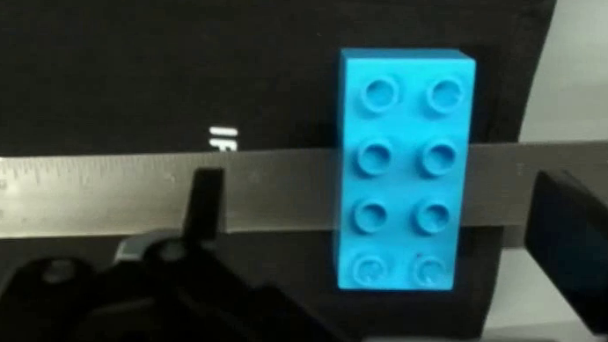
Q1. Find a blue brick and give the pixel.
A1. (406, 170)

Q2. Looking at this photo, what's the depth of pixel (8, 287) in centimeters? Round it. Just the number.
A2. 10

